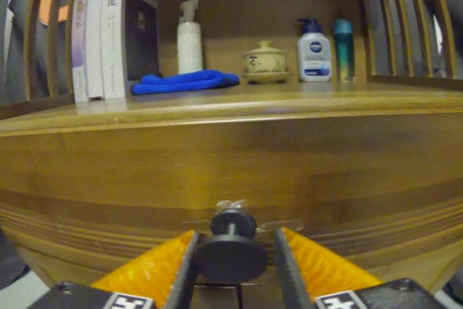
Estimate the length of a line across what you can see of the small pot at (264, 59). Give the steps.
Real size ~ 7.0 cm
Edges: (243, 57), (285, 55)
Apparent size = sqrt((285 - 243)**2 + (57 - 55)**2) = 42 px
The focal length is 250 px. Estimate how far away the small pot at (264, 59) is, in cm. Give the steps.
Depth = focal length * real size / apparent size = 250 * 7.0 / 42 = 41.7 cm
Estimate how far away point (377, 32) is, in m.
0.384
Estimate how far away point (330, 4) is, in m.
0.421
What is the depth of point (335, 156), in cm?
13.0
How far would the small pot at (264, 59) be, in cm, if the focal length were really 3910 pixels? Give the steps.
Depth = focal length * real size / apparent size = 3910 * 7.0 / 42 = 651.7 cm
